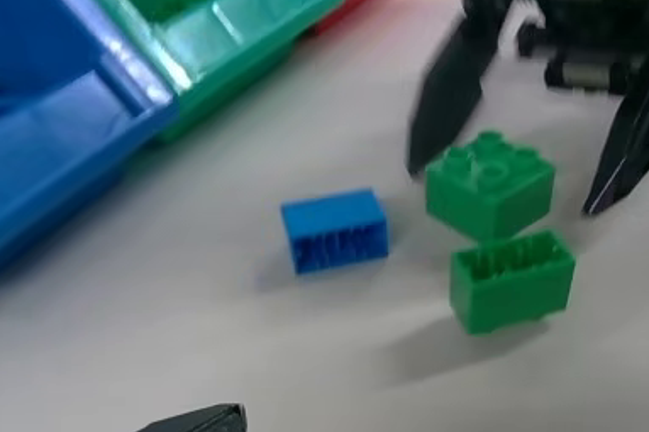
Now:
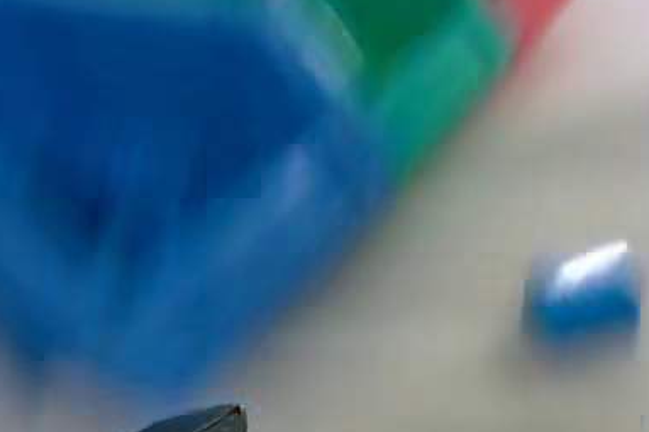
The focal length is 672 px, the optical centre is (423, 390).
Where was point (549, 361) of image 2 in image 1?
[309, 277]
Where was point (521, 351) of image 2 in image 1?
[286, 269]
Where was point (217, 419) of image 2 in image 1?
on the gripper
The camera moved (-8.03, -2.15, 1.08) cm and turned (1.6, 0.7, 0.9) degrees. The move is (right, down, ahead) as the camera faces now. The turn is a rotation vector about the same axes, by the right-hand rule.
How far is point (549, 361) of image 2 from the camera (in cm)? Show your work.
In image 1: (309, 277)
Lens distortion: small
With the camera's turn undone = (309, 277) rotated by (-1.6, -0.7, -0.9) degrees = (299, 298)
Disparity in x = 299 - 549 = -250 px
Pixels from centre = 299 - 423 = -124 px
Depth = (focal length × move right - pixels from centre × move ahead) / disparity = (672 × (-8.03) - (-124) × 1.08) / (-250) = (-5396.16 - (-133.92)) / (-250) = -5262.24 / (-250) = 21.0 cm
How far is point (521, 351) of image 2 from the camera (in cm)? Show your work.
In image 1: (286, 269)
Lens distortion: small
With the camera's turn undone = (286, 269) rotated by (-1.6, -0.7, -0.9) degrees = (276, 290)
Disparity in x = 276 - 521 = -245 px
Pixels from centre = 276 - 423 = -147 px
Depth = (focal length × move right - pixels from centre × move ahead) / disparity = (672 × (-8.03) - (-147) × 1.08) / (-245) = (-5396.16 - (-158.76)) / (-245) = -5237.4 / (-245) = 21.4 cm
